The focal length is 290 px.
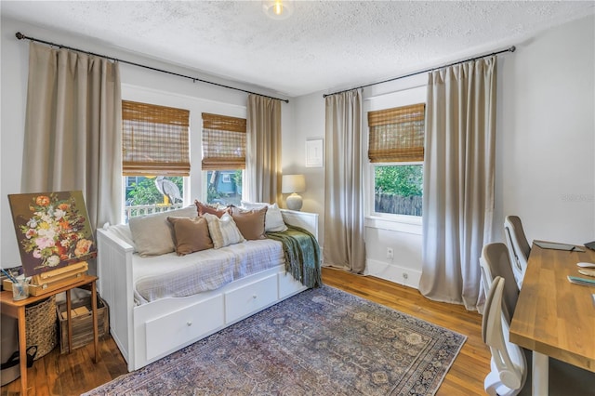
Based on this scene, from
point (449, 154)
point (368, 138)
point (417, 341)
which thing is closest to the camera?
point (417, 341)

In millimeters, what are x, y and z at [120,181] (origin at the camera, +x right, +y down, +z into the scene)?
(-1654, -152, 2678)

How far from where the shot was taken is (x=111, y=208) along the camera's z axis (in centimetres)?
261

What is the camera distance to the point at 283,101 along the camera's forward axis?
13.8 ft

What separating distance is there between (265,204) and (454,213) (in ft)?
6.66

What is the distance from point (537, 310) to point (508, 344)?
0.55 ft

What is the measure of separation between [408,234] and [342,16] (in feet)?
7.69

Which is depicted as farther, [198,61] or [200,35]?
[198,61]

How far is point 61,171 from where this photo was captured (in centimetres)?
234

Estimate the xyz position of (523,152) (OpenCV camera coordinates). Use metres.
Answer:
(1.97, -0.39, 2.50)

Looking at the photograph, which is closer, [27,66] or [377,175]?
[27,66]

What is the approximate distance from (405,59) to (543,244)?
6.73ft

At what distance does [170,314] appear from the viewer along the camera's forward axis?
6.73ft

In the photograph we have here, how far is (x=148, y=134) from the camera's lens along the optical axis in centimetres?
294

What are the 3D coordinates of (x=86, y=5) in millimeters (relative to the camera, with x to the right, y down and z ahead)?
(-1453, -1331, 1979)

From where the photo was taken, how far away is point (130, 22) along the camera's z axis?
7.26 ft

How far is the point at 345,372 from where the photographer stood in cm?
189

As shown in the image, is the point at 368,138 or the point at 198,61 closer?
the point at 198,61

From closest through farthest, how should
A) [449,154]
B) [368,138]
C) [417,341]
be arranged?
[417,341] → [449,154] → [368,138]

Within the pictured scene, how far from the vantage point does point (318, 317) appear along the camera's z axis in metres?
2.58

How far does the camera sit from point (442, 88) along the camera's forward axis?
290 cm

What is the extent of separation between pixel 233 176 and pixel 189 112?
0.96 meters

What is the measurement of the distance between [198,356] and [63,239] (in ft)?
3.90
